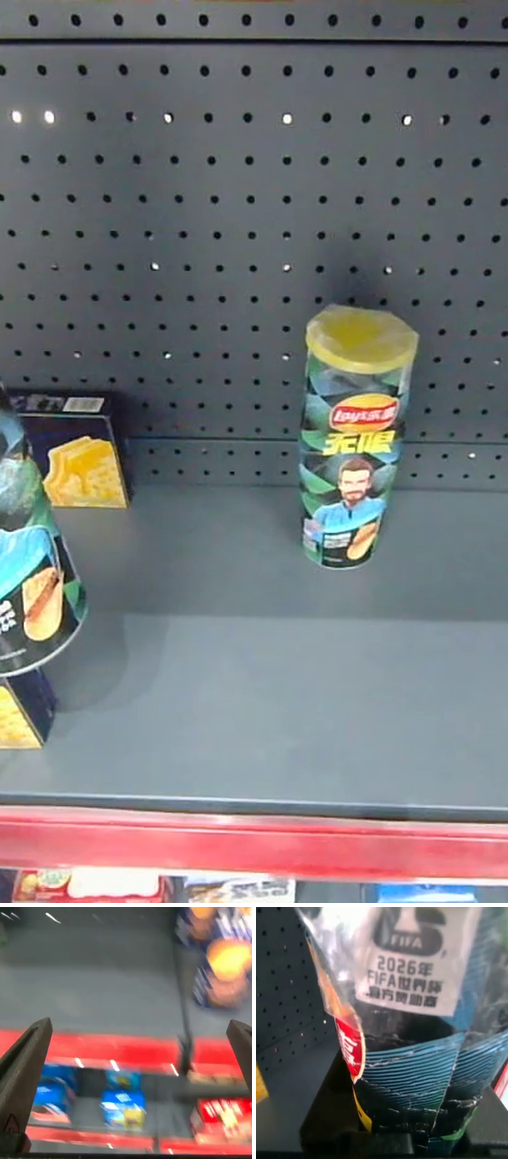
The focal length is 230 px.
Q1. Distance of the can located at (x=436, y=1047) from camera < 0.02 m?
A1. No.

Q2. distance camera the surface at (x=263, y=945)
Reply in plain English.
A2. Roughly 0.256 m from the viewpoint.

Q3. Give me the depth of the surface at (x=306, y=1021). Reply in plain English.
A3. Roughly 0.363 m from the viewpoint.

